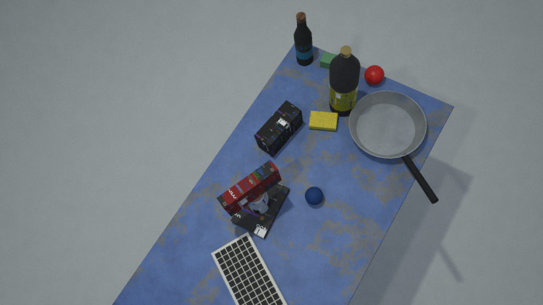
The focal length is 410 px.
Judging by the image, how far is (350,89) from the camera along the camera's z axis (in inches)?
48.37

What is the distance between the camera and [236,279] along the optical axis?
1212 mm

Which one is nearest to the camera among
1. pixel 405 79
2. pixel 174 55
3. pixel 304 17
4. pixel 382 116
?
pixel 304 17

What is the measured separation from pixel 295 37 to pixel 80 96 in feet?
5.53

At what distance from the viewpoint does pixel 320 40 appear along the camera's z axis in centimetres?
242.6

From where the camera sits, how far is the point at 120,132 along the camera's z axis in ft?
7.76

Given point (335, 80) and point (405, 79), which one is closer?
point (335, 80)

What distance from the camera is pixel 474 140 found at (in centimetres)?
207.9

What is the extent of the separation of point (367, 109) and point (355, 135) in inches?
4.42

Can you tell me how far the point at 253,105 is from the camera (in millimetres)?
1445

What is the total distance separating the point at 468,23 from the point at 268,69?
1.17 metres

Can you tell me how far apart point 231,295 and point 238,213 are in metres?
0.24

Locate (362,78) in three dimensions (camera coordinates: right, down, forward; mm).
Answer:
(316, -257, 1430)

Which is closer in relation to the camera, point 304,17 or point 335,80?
point 335,80

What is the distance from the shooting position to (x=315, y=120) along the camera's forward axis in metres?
1.36

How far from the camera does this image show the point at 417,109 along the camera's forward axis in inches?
52.01

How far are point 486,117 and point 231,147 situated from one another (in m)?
1.44

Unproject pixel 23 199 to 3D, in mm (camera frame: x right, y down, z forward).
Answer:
(-1370, 260, 2284)

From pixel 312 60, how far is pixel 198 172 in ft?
3.31

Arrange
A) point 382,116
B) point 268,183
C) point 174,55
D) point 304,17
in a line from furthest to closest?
point 174,55 > point 382,116 > point 304,17 > point 268,183

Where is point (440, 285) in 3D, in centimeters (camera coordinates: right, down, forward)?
(75.8, 59.8, 184.6)

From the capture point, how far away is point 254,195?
44.68 inches

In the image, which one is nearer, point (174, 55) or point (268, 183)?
point (268, 183)
